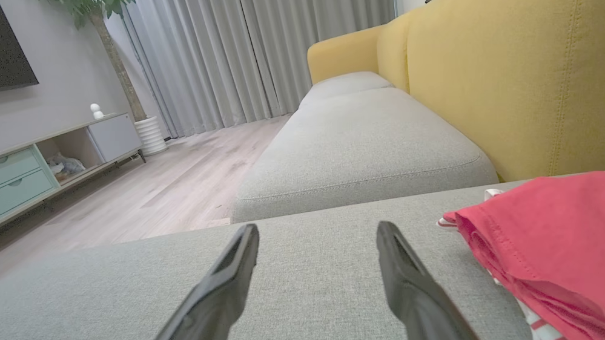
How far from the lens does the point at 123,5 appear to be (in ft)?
9.67

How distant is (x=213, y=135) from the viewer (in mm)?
3537

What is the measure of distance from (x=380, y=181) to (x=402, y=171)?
0.05m

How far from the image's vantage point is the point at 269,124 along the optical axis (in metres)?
3.36

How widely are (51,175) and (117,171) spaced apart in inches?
34.59

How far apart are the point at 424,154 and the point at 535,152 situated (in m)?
0.18

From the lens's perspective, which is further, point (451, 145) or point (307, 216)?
point (451, 145)

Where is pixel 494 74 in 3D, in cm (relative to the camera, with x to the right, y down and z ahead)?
(38.3, -19.1, 60.0)

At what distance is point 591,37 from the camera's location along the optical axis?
0.40 metres

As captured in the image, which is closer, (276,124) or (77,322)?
(77,322)

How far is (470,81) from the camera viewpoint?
0.72 m

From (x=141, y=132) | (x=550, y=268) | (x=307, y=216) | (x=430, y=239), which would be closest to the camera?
(x=550, y=268)

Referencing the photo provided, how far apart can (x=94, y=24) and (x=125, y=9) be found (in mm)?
756

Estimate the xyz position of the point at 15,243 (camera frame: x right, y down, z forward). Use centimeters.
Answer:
(-169.9, 43.0, 171.9)

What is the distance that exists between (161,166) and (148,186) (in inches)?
21.55

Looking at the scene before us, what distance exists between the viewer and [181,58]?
12.168 ft

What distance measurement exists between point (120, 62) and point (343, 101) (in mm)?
2804

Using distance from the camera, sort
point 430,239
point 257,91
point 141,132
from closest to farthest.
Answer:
1. point 430,239
2. point 141,132
3. point 257,91

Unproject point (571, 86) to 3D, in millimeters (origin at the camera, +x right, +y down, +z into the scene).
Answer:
(395, -124, 429)

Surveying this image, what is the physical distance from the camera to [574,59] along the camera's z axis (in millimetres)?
417

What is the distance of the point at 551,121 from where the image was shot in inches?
18.20

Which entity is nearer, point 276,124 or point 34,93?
point 34,93

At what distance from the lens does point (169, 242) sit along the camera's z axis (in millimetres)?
432
